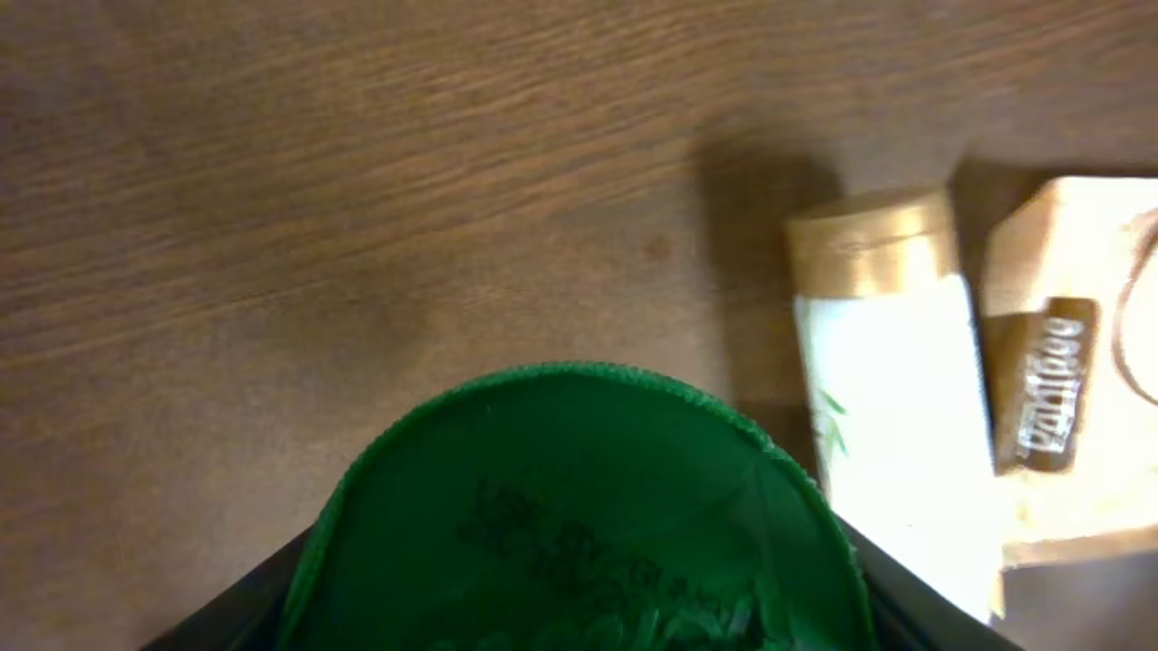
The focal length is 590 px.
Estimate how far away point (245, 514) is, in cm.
20.6
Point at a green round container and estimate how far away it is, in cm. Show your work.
Location: (572, 512)
Edge pixels: (326, 507), (825, 507)
Span in the image = 825 − 326 = 499 px
Physical span ≈ 5.7 cm
Distance = focal length × physical span / span in the image = 590 × 5.7 / 499 = 6.7 cm
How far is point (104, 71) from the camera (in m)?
0.180
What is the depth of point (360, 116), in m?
0.191
